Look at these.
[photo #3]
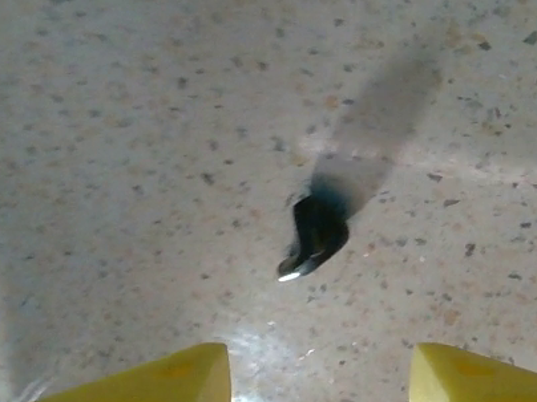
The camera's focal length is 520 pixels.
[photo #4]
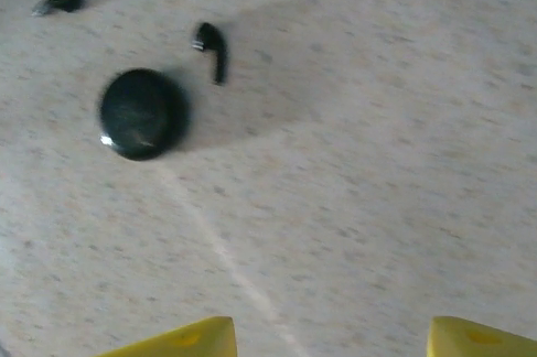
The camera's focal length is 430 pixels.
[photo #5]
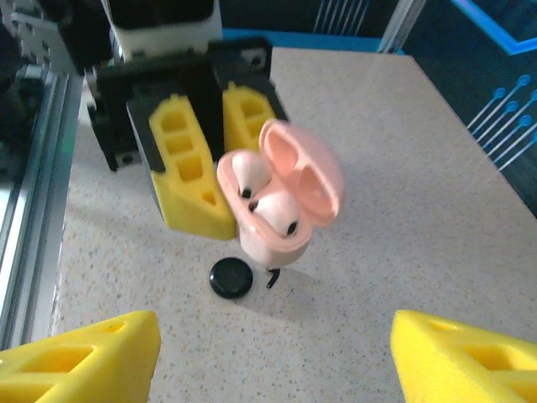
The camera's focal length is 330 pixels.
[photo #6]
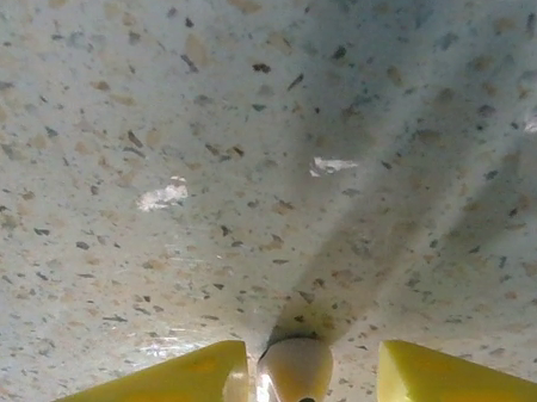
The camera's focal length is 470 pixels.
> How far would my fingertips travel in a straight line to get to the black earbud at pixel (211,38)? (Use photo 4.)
Approximately 7.0 in.
